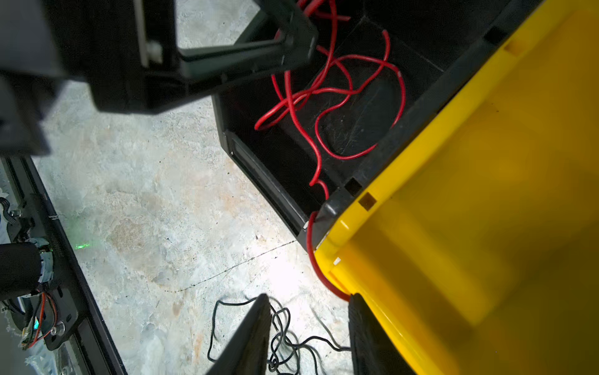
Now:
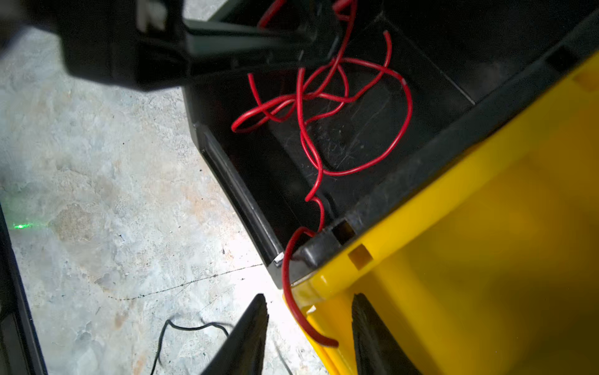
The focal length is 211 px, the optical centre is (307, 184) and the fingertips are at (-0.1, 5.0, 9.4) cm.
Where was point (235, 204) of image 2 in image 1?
[264, 192]
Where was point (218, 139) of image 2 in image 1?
[244, 141]
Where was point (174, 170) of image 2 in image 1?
[206, 176]
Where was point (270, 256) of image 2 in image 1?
[298, 228]
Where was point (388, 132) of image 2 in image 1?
[383, 114]
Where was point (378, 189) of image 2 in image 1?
[374, 151]
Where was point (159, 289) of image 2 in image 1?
[207, 277]
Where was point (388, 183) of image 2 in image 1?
[381, 145]
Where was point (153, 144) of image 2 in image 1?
[185, 158]
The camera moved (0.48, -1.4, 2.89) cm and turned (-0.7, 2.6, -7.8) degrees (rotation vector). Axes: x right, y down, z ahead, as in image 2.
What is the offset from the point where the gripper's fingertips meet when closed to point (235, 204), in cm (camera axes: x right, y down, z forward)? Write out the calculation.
Match in image 1: (264, 192)
Lens distortion: small
With the camera's turn undone = (264, 192) rotated by (0.7, -2.6, 7.8) degrees = (253, 183)
Shift in y = 183 - 204 = -21 px
Pixels from centre = 183 - 184 = -1 px
Depth = (focal length * move down - pixels from centre * move ahead) / shift = (211 * (-1.4) - (-1) * 2.89) / (-21) = (-295.4 - (-2.89)) / (-21) = -292.51 / (-21) = 13.9 cm
Right of the camera = (x - centre x) * depth / focal length = (235 - 307) * 13.9 / 211 = -4.7 cm
Down from the camera = (y - centre y) * depth / focal length = (204 - 184) * 13.9 / 211 = 1.3 cm
From the fingertips = (right, down, depth) - fingertips = (-4.7, 1.3, 13.9) - (-0.1, 5.0, 9.4) = (-4.6, -3.7, 4.5) cm
Between the fingers? no
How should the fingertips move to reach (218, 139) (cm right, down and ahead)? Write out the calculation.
Match in image 1: (244, 141)
Lens distortion: small
With the camera's turn undone = (244, 141) rotated by (0.7, -2.6, 7.8) degrees = (240, 129)
Shift in x = 240 - 218 = 22 px
Pixels from centre = 240 - 307 = -67 px
Depth = (focal length * move right - pixels from centre * move ahead) / shift = (211 * 0.48 - (-67) * 2.89) / 22 = (101.28 - (-193.63)) / 22 = 294.91 / 22 = 13.4 cm
Right of the camera ≈ -5.7 cm
Down from the camera ≈ -2.7 cm
From the fingertips = (right, down, depth) - fingertips = (-5.7, -2.7, 13.4) - (-0.1, 5.0, 9.4) = (-5.6, -7.7, 4.0) cm
Between the fingers? no
